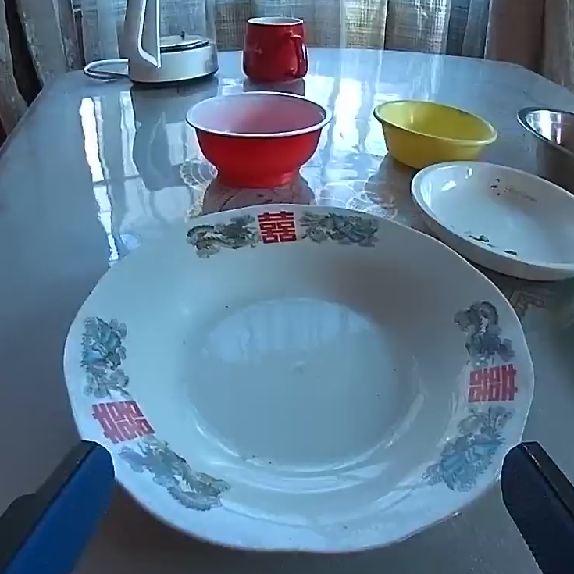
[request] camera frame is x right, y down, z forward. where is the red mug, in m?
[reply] (-0.045, -0.333, 0.585)
